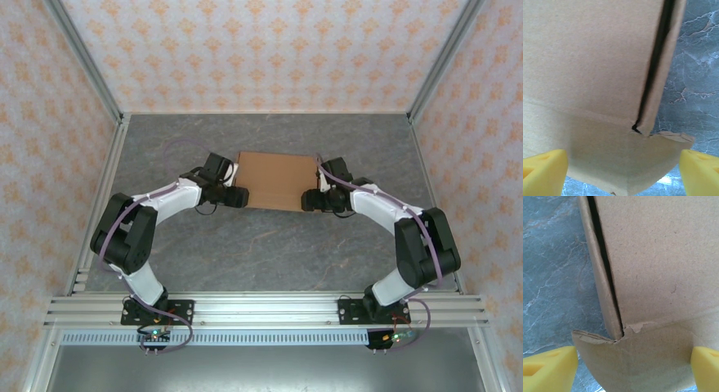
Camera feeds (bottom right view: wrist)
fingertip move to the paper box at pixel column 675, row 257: 0.023 m to the right; 0.051 m up; 0.023 m forward
